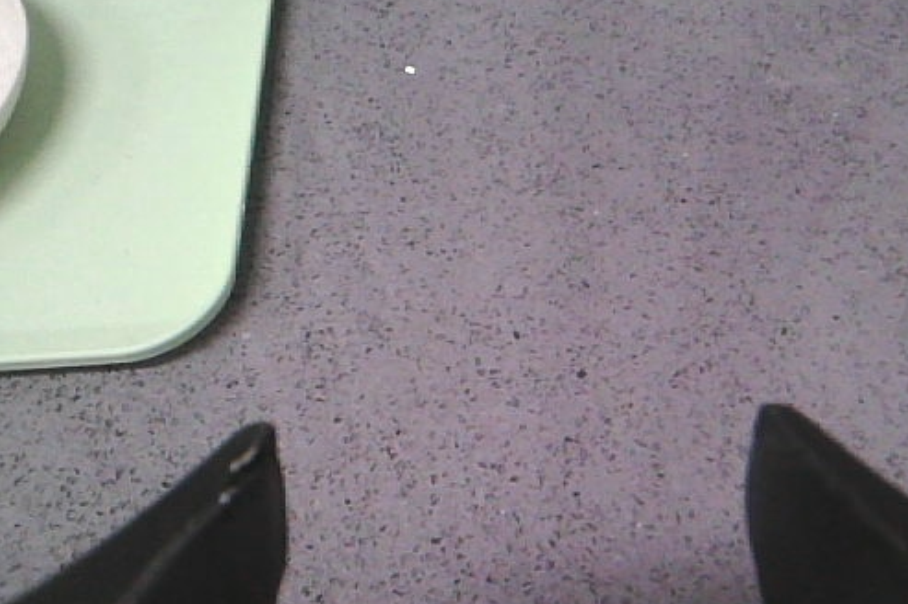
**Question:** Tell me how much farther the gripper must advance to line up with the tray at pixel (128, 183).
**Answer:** About 24.4 centimeters.

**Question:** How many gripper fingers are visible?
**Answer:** Two

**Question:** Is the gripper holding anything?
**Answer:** No, there is nothing between its fingers.

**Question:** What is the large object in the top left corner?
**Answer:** A light green tray

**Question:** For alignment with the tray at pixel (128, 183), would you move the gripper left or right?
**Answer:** Left.

